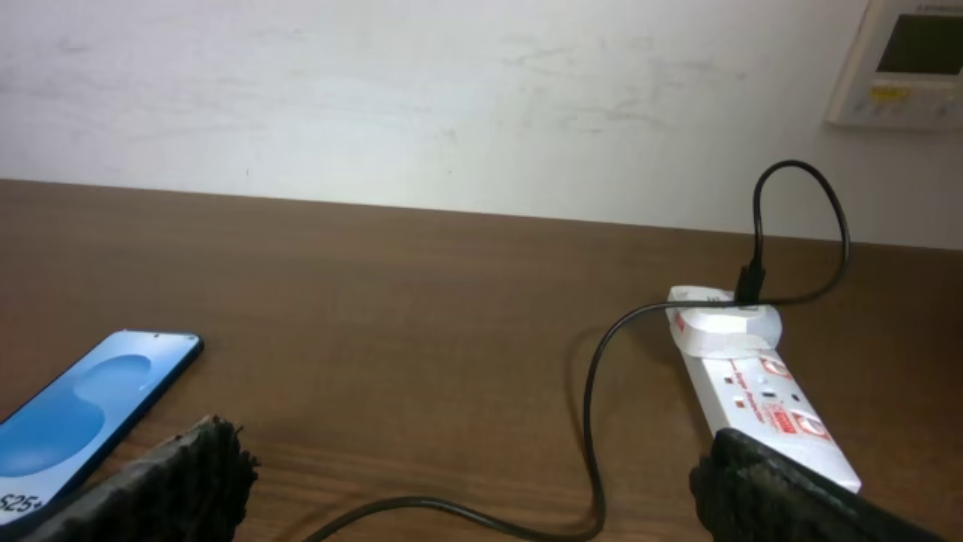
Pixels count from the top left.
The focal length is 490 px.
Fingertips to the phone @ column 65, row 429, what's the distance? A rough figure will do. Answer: 32 cm
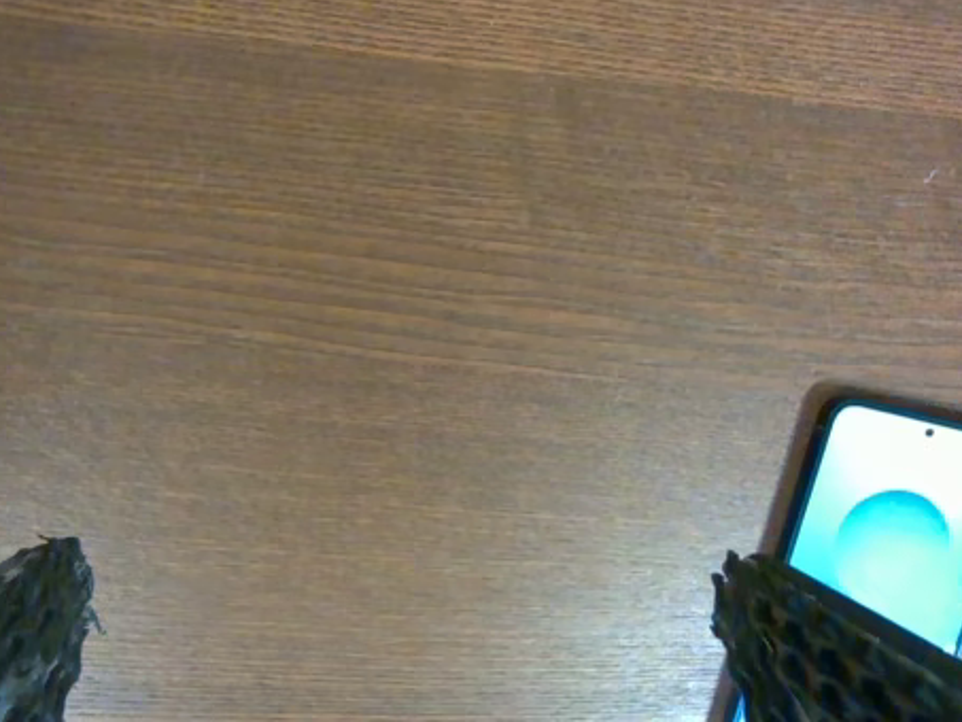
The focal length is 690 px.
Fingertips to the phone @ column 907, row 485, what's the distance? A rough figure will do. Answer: 25 cm
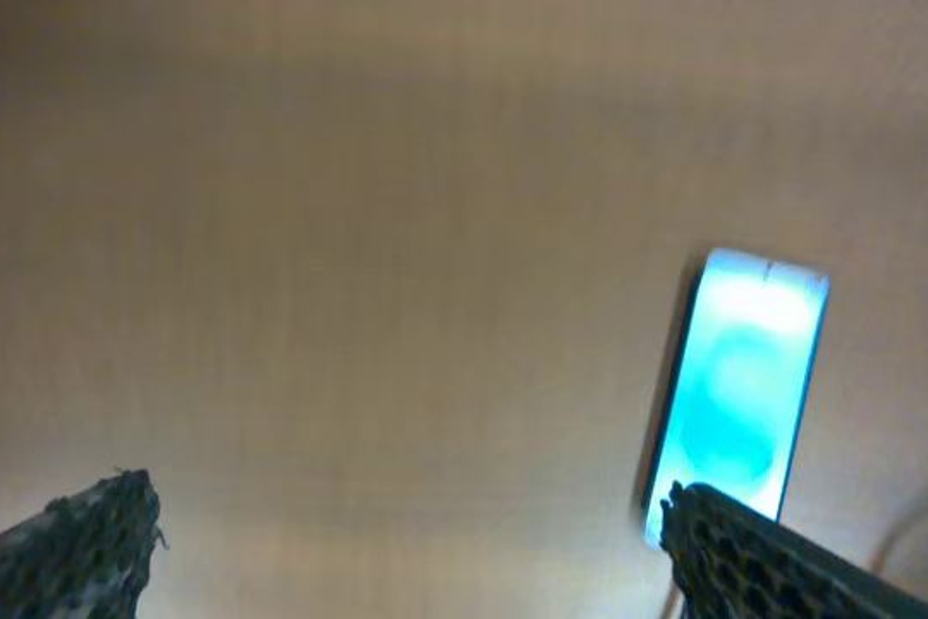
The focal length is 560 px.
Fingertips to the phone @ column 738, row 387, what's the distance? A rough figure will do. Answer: 29 cm
